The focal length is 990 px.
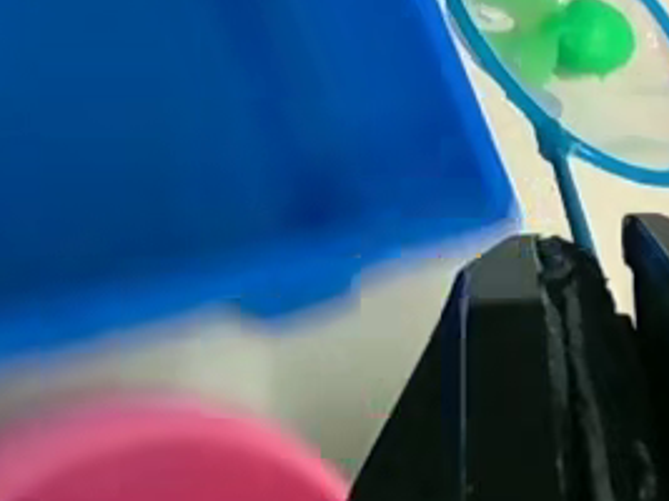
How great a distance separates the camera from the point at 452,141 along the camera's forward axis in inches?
10.47

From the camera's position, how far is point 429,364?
7.0cm

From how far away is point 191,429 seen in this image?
19.4 cm

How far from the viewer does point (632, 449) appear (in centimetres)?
6.6

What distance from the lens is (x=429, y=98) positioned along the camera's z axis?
26.9cm

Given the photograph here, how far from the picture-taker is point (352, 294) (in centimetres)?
28.3

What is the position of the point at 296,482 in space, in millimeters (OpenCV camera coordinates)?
(-7, 46, 203)

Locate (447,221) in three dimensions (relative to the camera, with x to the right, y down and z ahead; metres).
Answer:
(0.030, -0.008, 0.263)

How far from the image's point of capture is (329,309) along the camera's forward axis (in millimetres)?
286

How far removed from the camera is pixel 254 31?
31.2 centimetres

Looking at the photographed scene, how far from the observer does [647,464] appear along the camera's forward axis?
65 mm

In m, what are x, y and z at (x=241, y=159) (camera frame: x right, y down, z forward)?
(-0.026, -0.027, 0.298)
